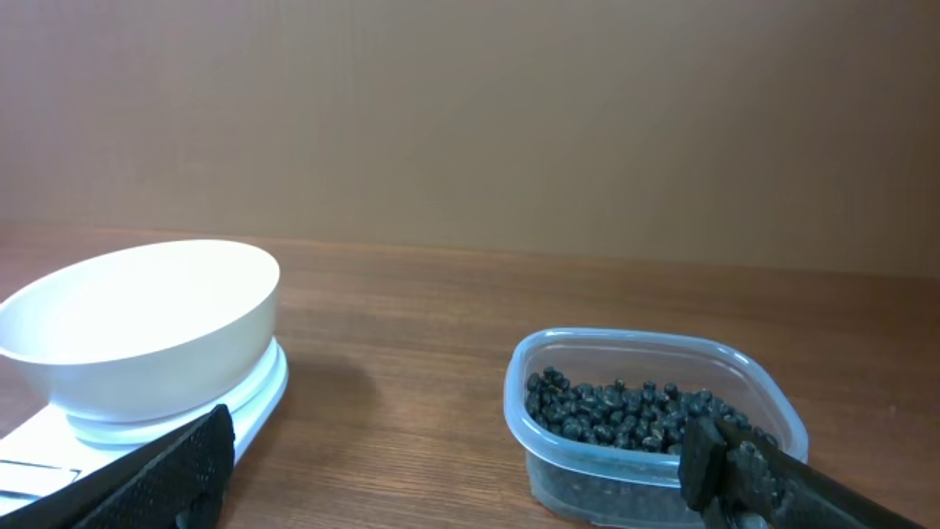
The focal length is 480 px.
Fingertips: closer than 19 cm to the scale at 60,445?
No
How far is the white bowl at 135,332 from my fingertips? In centimetres, please. Roughly is fine. Number only.
38
